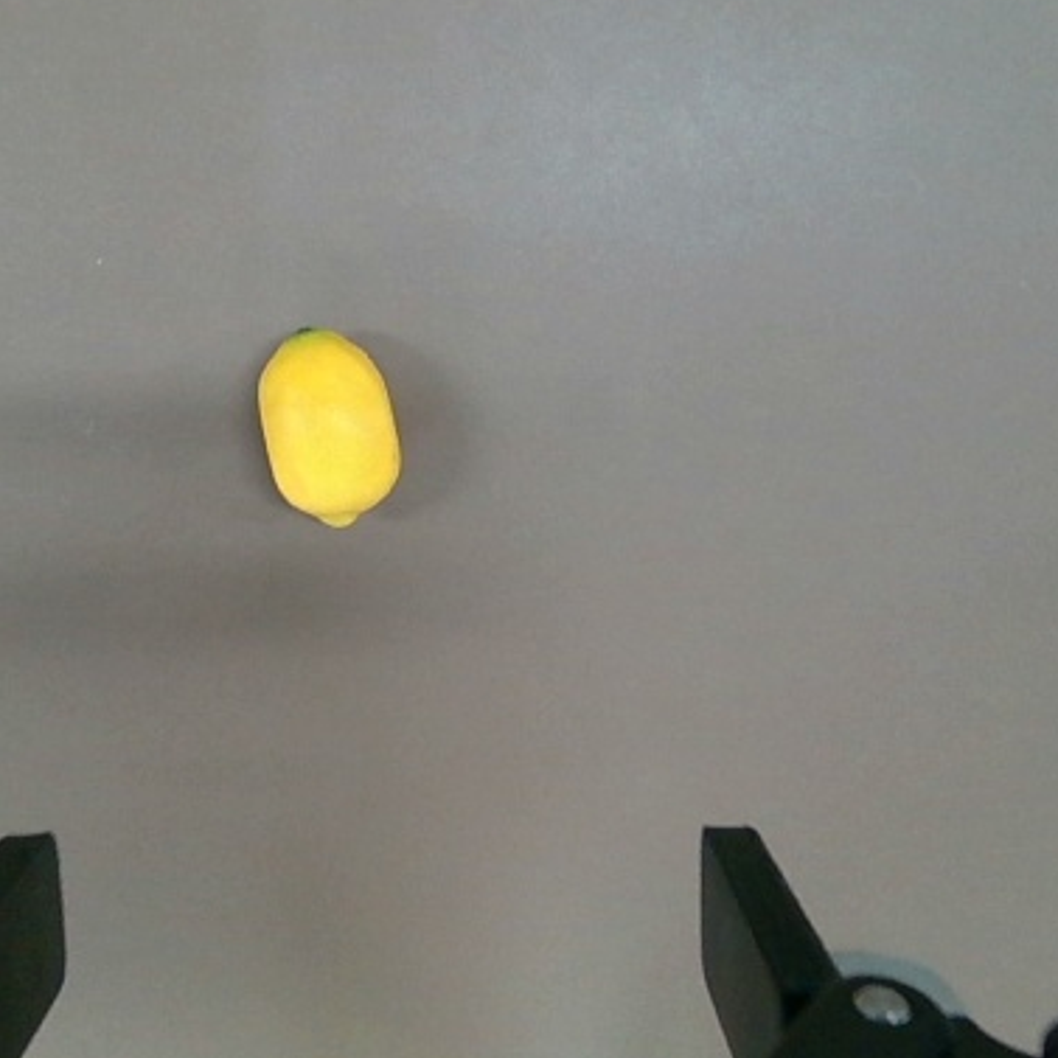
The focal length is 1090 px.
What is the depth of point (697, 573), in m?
0.546
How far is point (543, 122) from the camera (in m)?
0.505
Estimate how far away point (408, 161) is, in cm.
50.9
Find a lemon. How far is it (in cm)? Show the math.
Pixel: (324, 399)
Endpoints: (310, 330), (348, 523)
Size in pixels = √((348 - 310)² + (523 - 330)²) = 197 px
True size ≈ 8.9 cm
Depth = focal length · true size / size in pixels = 1090 · 8.9 / 197 = 49.2 cm
